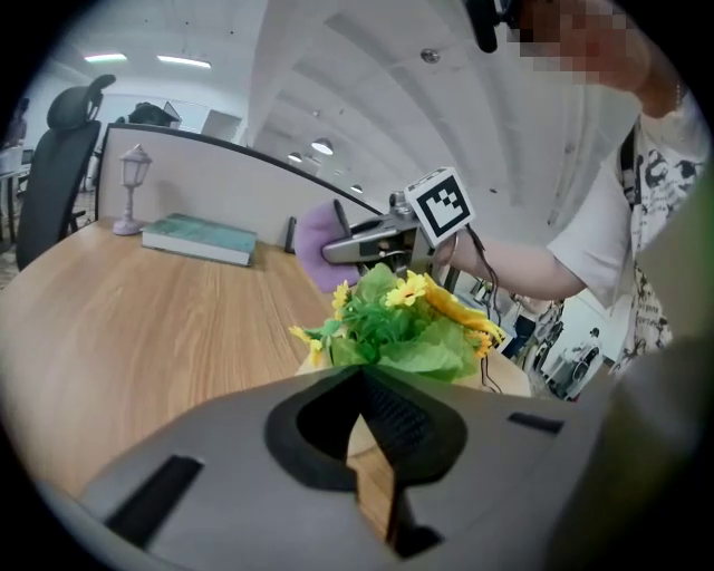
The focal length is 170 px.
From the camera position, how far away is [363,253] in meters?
0.20

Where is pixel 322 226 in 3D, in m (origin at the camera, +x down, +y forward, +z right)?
(-0.072, 0.207, -0.044)

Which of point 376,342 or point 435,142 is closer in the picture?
point 376,342

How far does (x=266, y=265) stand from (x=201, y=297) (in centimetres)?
18.8

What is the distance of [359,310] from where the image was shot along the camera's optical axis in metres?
0.13

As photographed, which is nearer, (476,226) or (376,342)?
(376,342)

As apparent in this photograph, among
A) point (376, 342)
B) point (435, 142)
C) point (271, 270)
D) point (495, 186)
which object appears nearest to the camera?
point (376, 342)

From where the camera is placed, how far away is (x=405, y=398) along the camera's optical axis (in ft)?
0.22

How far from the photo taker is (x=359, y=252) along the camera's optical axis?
204mm

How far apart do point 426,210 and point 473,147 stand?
14.810 ft

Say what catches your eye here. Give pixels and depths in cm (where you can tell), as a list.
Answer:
- small lamp ornament (132, 184)
- plant (401, 325): 12.6 cm
- office chair (63, 134)

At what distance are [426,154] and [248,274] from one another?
210.90 inches

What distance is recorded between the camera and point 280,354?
0.610 ft

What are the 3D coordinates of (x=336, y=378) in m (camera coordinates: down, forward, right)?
(0.054, 0.086, -0.012)

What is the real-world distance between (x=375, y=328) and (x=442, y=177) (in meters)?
0.17

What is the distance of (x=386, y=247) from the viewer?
0.20 m

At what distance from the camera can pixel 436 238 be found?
0.572ft

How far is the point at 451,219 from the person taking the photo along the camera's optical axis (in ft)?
0.54
